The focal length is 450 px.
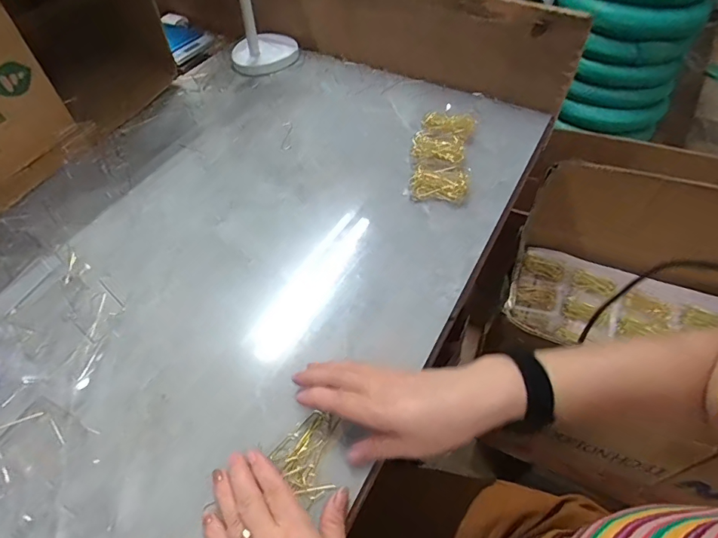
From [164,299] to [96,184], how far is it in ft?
0.802

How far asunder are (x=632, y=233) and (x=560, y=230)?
0.113 meters

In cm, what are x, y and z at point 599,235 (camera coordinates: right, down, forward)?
(42.9, -6.0, 79.5)

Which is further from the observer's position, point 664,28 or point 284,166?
point 664,28

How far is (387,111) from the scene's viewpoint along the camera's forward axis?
0.721m

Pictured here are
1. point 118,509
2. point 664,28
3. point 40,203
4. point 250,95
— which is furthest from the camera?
point 664,28

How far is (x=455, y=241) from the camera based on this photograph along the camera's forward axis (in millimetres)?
538

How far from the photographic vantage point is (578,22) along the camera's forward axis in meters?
0.589

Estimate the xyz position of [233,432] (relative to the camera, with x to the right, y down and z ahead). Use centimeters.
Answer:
(-11.1, 14.4, 39.3)

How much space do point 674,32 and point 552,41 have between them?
1.031 m

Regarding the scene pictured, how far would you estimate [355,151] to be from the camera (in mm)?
633

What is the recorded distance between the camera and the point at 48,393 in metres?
0.419

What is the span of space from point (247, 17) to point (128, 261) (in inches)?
19.89

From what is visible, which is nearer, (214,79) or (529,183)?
(214,79)

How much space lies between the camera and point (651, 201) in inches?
28.08

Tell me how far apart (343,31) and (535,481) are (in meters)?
0.951

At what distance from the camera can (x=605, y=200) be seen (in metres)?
0.736

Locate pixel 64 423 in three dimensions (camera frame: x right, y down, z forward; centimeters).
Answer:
(-26.6, 13.9, 40.3)

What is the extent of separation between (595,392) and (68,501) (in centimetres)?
43.3

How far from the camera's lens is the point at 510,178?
1.950 ft

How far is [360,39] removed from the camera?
32.66 inches

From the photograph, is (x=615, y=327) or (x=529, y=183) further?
(x=529, y=183)

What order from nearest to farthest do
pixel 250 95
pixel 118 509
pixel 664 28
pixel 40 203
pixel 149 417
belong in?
pixel 118 509 < pixel 149 417 < pixel 40 203 < pixel 250 95 < pixel 664 28
